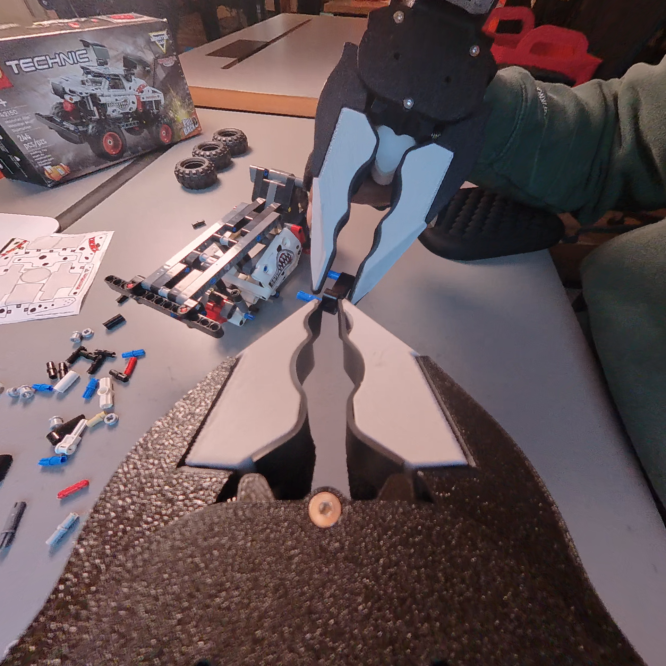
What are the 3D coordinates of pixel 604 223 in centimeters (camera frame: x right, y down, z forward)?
(164.1, -66.1, 168.7)

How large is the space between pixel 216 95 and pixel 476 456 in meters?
0.783

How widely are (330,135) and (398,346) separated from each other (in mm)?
130

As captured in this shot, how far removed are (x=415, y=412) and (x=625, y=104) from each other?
0.382m

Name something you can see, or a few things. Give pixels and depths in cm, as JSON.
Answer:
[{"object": "grey table", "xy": [468, 360], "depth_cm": 24.4}]

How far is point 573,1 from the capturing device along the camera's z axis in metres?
2.747

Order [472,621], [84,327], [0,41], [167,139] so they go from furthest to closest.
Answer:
1. [167,139]
2. [0,41]
3. [84,327]
4. [472,621]

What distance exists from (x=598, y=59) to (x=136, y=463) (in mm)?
1314

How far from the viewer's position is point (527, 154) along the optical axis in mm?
263

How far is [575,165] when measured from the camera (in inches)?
10.82

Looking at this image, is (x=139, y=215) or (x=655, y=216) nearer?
(x=139, y=215)

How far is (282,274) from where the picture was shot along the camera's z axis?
25.8cm

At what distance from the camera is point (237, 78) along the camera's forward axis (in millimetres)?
617

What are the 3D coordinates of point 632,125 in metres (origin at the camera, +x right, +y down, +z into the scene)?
(0.272, -0.189, 0.254)

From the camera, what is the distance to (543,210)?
350 mm

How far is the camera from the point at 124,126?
42.2 cm

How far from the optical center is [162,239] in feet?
1.093

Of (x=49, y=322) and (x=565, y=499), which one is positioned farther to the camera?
(x=49, y=322)
